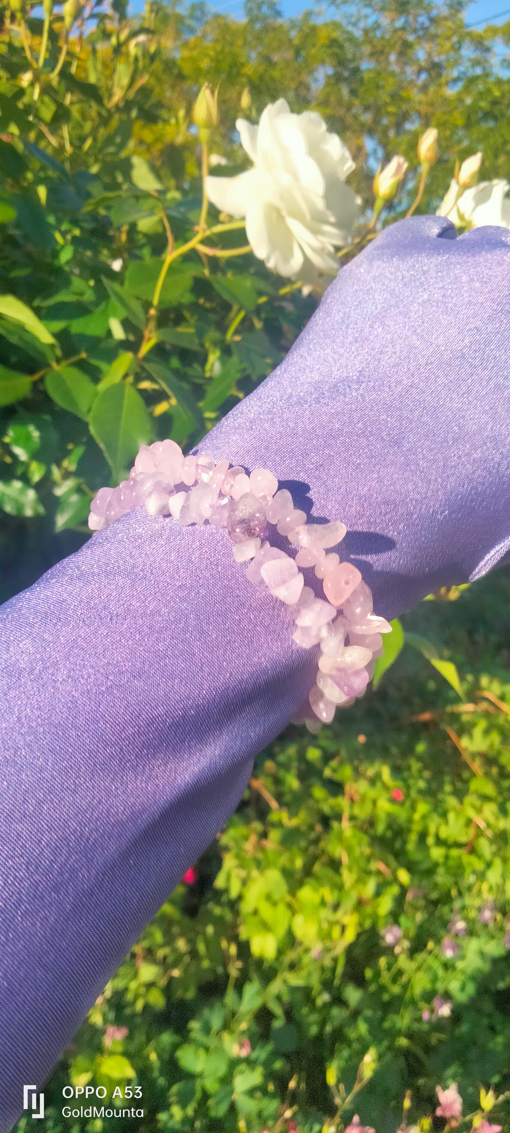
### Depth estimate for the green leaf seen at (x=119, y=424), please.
Around 30.6 centimeters.

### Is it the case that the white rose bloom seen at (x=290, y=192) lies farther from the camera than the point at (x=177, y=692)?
Yep

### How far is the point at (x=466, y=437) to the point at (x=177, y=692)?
About 13.6 centimeters apart.

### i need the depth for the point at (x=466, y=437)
I'd say 27.0 centimeters.

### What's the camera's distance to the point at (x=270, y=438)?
Close to 26.9 centimeters.

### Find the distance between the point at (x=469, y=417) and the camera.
The depth is 27.1 centimeters.

